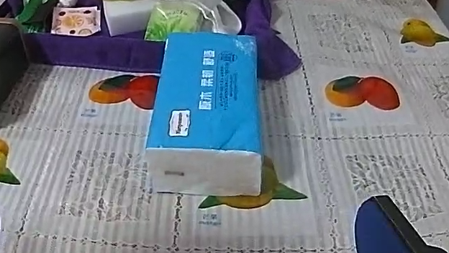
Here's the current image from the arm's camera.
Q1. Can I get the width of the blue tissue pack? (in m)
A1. 0.084

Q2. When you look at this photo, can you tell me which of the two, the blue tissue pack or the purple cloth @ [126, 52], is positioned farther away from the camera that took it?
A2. purple cloth

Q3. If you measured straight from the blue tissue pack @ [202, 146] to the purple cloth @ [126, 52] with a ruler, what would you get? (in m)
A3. 0.186

